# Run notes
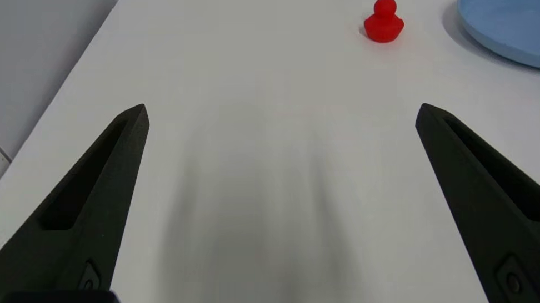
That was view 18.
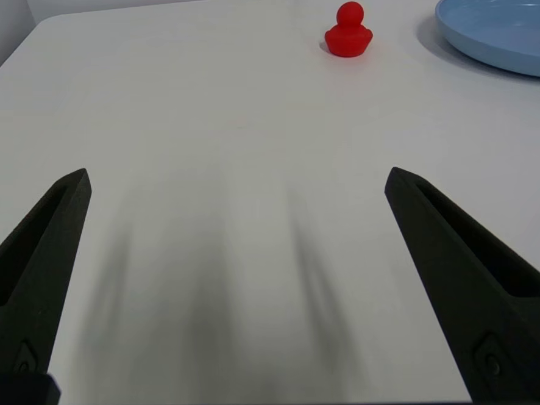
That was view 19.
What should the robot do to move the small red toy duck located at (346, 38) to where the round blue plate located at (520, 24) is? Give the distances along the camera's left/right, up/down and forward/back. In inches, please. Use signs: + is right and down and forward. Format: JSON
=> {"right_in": 7.4, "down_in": -1.0, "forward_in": 1.0}
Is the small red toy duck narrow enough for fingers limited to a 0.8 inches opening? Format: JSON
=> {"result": false}
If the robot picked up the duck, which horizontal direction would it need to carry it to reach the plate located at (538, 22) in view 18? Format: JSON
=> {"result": "right"}
